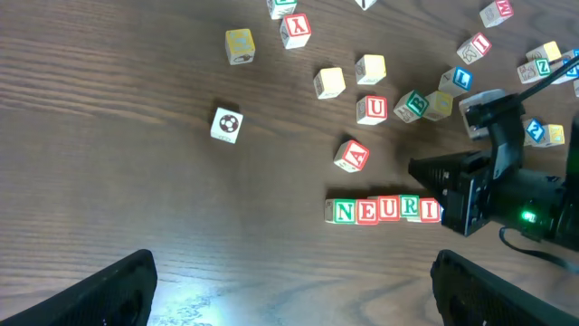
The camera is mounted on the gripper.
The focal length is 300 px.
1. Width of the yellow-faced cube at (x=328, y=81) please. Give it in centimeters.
3.9 cm
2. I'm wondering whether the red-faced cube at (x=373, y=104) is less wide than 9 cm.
yes
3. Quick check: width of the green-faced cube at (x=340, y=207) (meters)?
0.037 m
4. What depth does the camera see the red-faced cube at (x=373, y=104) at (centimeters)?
38.9 cm
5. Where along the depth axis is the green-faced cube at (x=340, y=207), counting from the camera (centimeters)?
35.7 cm
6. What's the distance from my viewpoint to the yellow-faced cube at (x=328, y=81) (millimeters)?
378 mm
